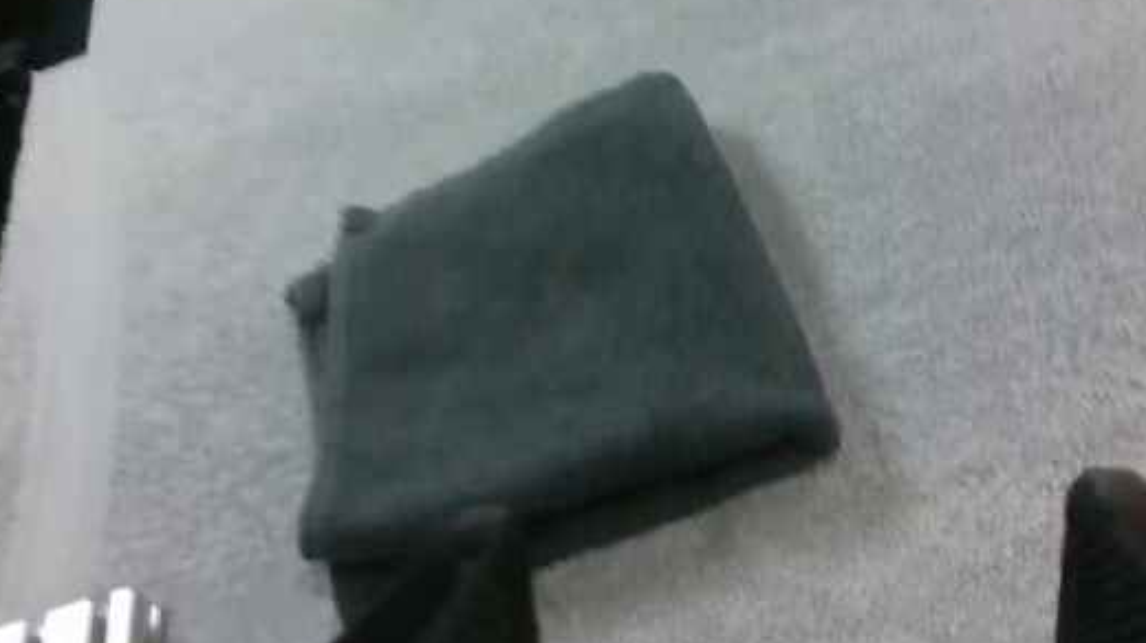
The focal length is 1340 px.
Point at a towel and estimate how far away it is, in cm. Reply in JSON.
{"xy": [560, 338], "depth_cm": 42.5}
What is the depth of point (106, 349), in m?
0.51
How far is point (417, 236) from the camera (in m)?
0.46
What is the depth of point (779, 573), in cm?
37.6
